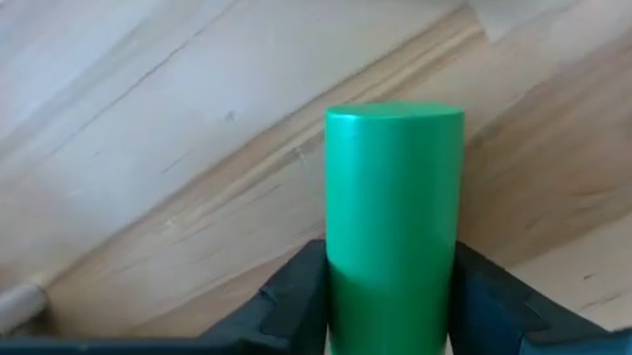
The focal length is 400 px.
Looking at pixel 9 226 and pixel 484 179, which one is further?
pixel 9 226

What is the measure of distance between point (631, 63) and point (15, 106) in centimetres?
15.6

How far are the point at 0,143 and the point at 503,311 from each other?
134 mm

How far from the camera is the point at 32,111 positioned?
0.114m

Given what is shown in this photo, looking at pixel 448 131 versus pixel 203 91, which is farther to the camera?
pixel 203 91

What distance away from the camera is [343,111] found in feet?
0.274

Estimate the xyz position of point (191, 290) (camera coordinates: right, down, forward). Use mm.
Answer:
(-37, 34, 121)

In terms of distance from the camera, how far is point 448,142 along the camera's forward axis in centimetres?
7.7

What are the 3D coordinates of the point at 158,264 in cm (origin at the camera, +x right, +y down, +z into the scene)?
(-4.6, 2.6, 12.0)

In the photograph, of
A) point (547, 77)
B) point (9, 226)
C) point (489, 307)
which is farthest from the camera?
point (9, 226)

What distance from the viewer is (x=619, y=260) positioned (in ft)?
0.323

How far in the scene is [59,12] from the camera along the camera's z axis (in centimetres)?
10.6

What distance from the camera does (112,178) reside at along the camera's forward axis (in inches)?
4.55

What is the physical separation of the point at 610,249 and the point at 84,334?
0.520 ft

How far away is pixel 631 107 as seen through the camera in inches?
3.51

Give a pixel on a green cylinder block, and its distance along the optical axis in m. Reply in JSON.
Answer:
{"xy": [393, 201], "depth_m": 0.077}

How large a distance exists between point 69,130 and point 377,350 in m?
0.099

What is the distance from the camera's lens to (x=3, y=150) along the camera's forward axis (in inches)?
4.67
